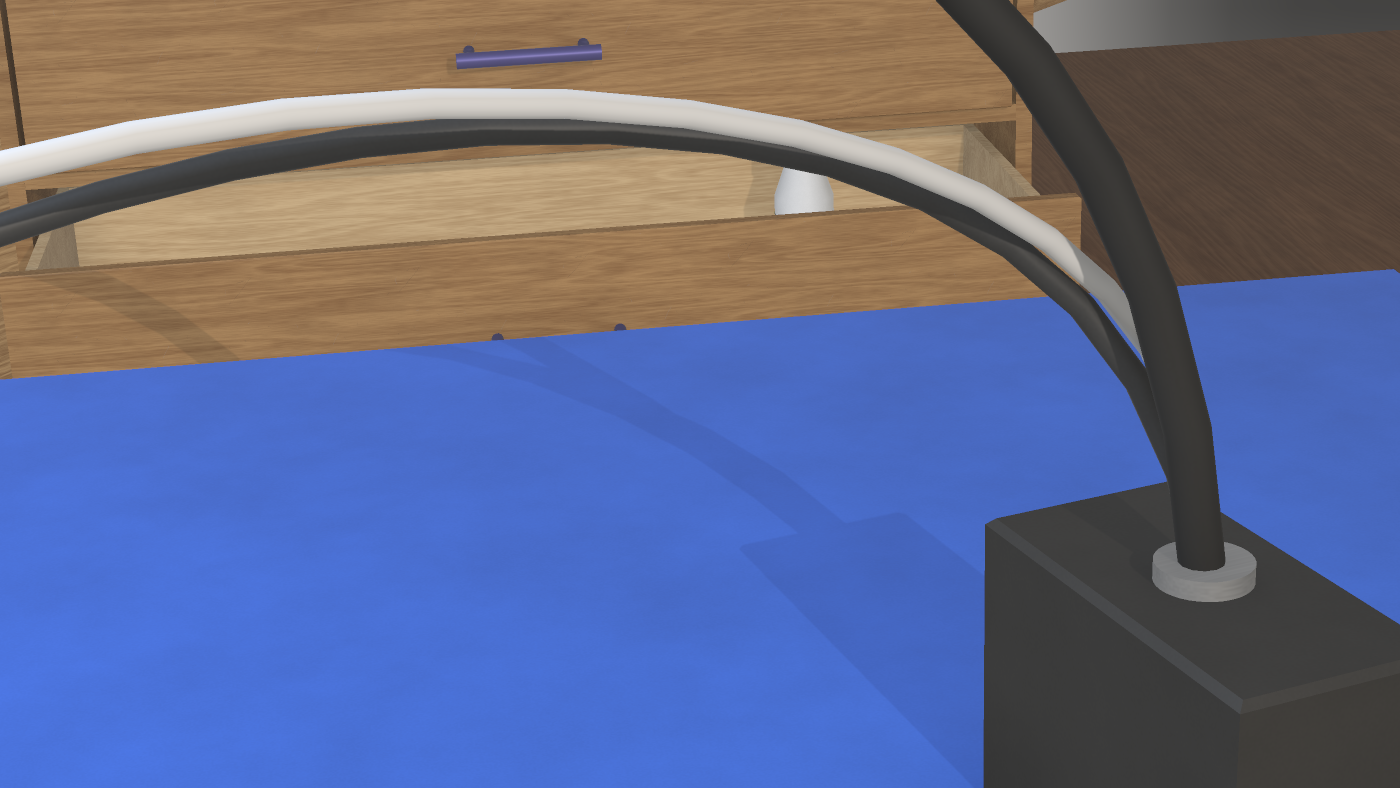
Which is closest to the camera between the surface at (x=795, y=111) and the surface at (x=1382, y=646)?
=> the surface at (x=1382, y=646)
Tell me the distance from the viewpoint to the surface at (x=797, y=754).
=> around 0.663 m
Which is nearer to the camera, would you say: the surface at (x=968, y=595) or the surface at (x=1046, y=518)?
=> the surface at (x=1046, y=518)
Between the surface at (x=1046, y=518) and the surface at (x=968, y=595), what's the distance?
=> around 0.147 m
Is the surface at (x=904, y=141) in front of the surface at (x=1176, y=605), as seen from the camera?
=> no
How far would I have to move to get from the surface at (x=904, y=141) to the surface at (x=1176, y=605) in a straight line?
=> around 1.363 m
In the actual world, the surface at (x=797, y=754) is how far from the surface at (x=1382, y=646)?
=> around 0.182 m
